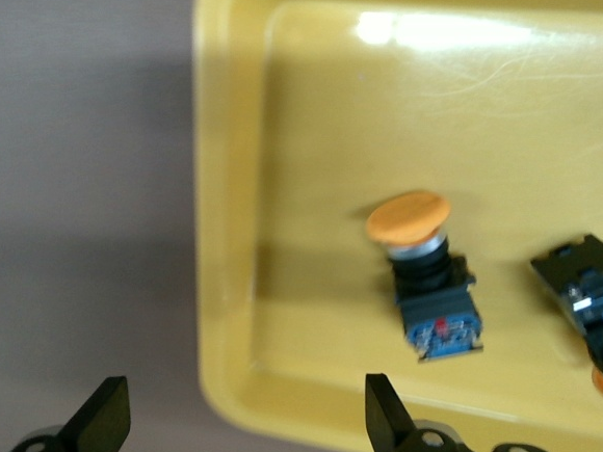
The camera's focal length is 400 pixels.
**What move in the gripper's own frame would carry the fingertips to the yellow button at 422,264?**
Right: 3.1 in, up: 1.7 in, forward: 1.0 in.

